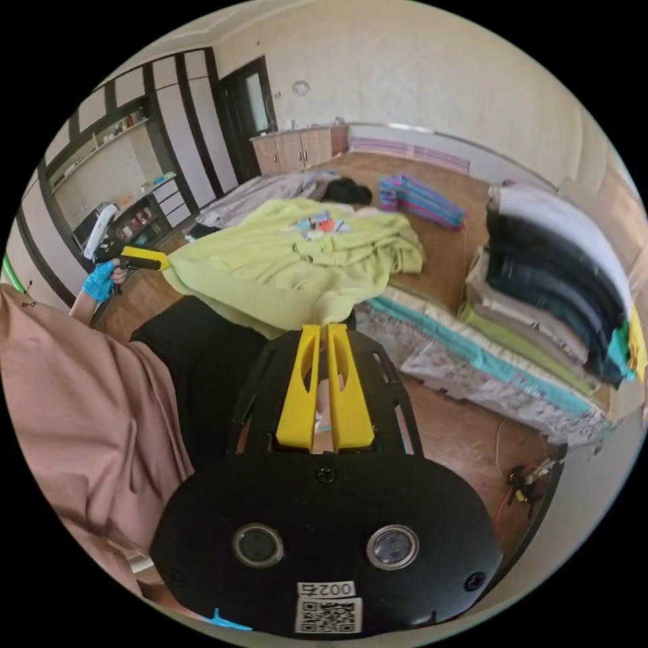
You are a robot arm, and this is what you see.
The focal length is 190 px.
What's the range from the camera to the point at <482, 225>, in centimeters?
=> 77.4 cm
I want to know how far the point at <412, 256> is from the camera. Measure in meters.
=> 0.499 m
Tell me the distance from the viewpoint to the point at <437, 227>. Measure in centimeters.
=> 74.0 cm
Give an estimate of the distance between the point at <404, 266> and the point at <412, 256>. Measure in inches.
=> 1.6 in
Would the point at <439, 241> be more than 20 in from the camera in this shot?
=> yes
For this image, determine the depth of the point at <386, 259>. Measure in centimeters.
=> 52.5 cm
